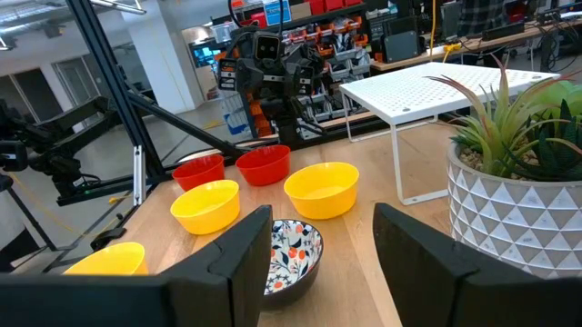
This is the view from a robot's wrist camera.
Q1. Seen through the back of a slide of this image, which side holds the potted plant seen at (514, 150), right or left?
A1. left

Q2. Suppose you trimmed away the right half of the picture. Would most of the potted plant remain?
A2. no

